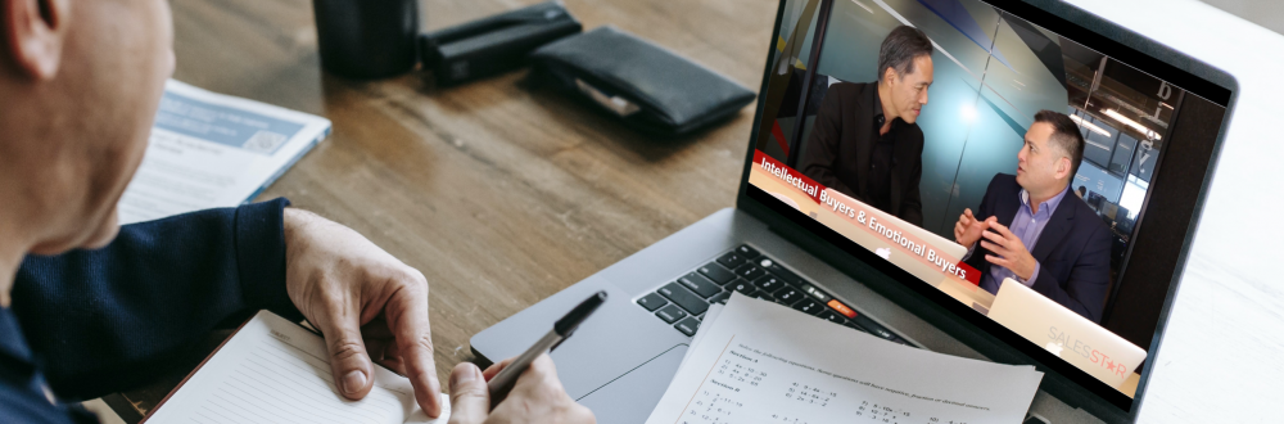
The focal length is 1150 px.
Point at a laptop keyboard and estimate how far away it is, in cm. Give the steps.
Pixel: (750, 283)
Opposite edges: (640, 298), (907, 342)
Span in pixels = √((907 − 640)² + (342 − 298)²) = 271 px
Actual span ≈ 18.1 cm
Distance = focal length × actual span ÷ span in pixels = 1150 × 18.1 ÷ 271 = 76.8 cm
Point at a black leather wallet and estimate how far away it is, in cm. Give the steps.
Pixel: (640, 81)
Opposite edges: (532, 53), (742, 107)
Span in pixels = √((742 − 532)² + (107 − 53)²) = 217 px
Actual span ≈ 19.2 cm
Distance = focal length × actual span ÷ span in pixels = 1150 × 19.2 ÷ 217 = 101.8 cm
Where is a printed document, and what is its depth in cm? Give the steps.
Pixel: (215, 152)
Opposite edges: (117, 206), (325, 118)
Span in pixels = √((325 − 117)² + (206 − 118)²) = 226 px
Actual span ≈ 18.1 cm
Distance = focal length × actual span ÷ span in pixels = 1150 × 18.1 ÷ 226 = 92.1 cm
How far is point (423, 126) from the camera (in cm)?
99.7
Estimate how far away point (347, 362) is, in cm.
65.0
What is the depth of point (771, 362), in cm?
69.2
